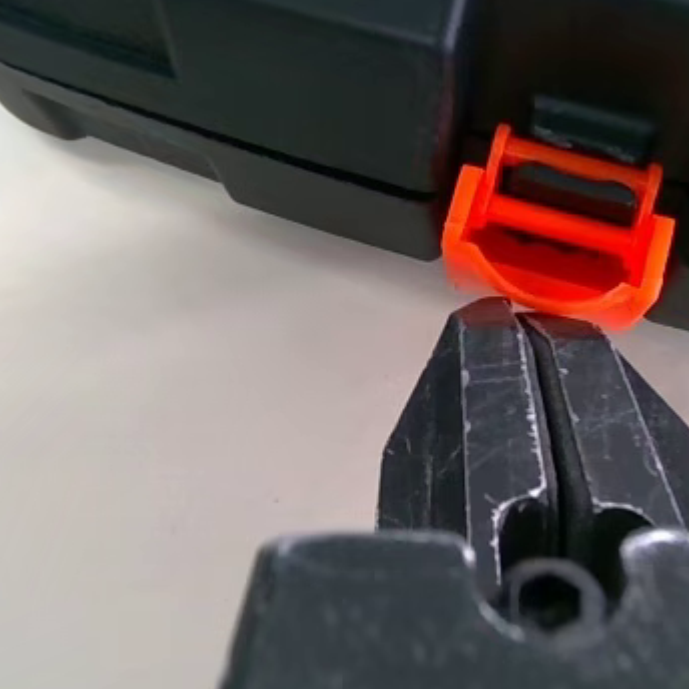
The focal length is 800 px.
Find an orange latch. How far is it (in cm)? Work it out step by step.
Position in the image: (555, 225)
Edges: (452, 199), (668, 258)
Span in the image = √((668 − 452)² + (258 − 199)²) = 224 px
True span ≈ 2.7 cm
Depth = focal length × true span / span in the image = 800 × 2.7 / 224 = 9.6 cm
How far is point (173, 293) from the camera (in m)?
0.136
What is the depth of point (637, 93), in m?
0.097
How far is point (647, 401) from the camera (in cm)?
7.5
